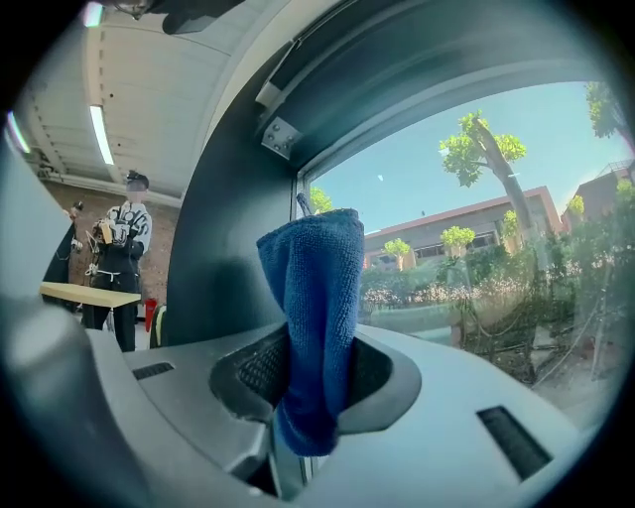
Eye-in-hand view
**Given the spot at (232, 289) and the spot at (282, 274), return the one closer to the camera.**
spot at (282, 274)

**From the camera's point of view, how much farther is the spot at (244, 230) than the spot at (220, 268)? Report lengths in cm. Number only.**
2.1

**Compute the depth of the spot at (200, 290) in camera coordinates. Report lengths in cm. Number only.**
9.8

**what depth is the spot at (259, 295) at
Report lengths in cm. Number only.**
13.4

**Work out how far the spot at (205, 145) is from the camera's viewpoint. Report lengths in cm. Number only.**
11.0

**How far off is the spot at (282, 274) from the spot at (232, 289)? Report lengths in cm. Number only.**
5.9

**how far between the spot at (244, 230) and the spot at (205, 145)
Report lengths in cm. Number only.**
9.8

